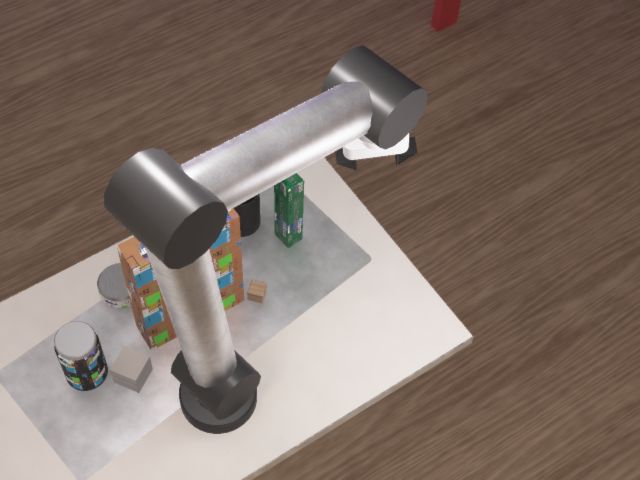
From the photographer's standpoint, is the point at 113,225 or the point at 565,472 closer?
the point at 565,472

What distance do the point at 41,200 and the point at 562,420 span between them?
163.5 cm

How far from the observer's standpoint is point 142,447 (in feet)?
5.961

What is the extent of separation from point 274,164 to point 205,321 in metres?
0.291

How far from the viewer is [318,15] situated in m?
3.541

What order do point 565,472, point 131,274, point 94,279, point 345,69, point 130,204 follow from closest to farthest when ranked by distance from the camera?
1. point 130,204
2. point 345,69
3. point 131,274
4. point 94,279
5. point 565,472

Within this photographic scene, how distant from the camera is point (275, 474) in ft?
8.689

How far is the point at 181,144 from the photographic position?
10.558 ft

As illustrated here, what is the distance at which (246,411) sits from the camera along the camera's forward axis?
1.823m

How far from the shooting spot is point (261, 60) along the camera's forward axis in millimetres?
3420

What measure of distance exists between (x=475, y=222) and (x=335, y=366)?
1.291 meters

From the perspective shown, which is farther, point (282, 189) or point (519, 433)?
point (519, 433)

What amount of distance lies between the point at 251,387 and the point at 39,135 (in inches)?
67.82

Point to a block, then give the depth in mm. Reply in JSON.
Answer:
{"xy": [257, 291], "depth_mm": 1961}

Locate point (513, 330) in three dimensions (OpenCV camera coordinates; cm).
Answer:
(54.5, 25.5, 289.9)

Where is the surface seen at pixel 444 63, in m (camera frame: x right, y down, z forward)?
(0.416, -0.590, 3.439)

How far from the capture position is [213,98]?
3.324m

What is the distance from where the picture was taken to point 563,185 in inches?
125.20
